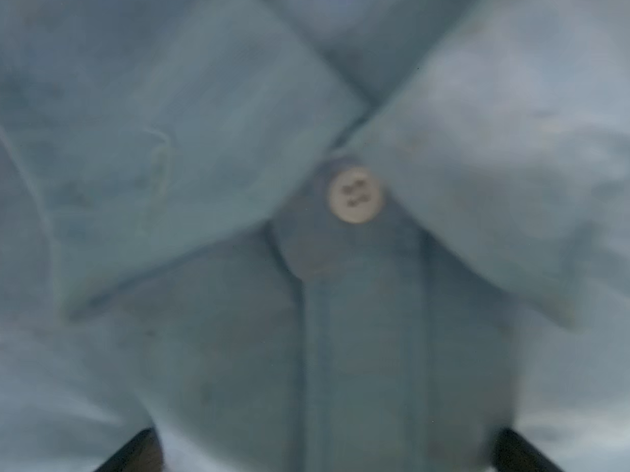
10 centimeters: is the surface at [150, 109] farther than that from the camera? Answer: No
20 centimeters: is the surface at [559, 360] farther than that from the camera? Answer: No
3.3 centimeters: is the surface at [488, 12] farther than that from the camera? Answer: Yes
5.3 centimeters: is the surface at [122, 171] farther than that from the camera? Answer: Yes
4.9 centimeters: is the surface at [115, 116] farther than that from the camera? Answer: Yes
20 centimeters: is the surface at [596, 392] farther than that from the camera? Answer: No
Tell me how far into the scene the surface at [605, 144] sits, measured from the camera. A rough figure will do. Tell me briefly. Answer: The distance from the camera to the surface at [605, 144] is 7 centimeters.
